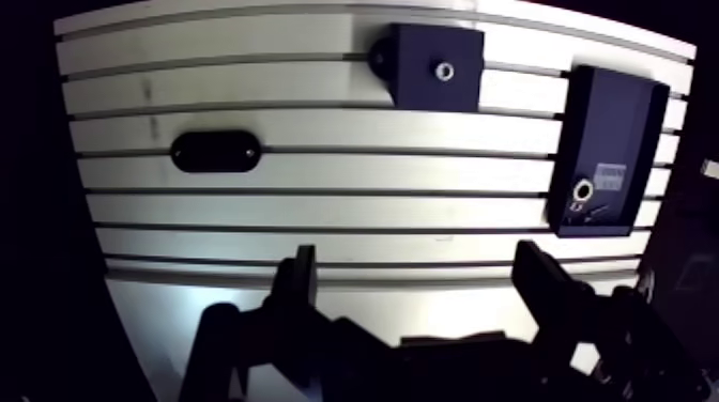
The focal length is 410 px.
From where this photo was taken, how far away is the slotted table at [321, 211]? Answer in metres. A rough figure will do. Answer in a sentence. Looking through the camera, the slotted table at [321, 211] is about 0.47 m away.
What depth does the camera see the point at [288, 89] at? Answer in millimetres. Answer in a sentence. The range from the camera to the point at [288, 89] is 407 mm.
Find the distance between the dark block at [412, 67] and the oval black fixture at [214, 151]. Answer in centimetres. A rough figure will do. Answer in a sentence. The dark block at [412, 67] and the oval black fixture at [214, 151] sit about 22 cm from each other.
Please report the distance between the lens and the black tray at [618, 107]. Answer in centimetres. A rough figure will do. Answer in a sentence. The black tray at [618, 107] sits 40 cm from the camera.
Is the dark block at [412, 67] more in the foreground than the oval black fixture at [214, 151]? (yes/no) yes
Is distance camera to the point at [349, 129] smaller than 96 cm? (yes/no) yes
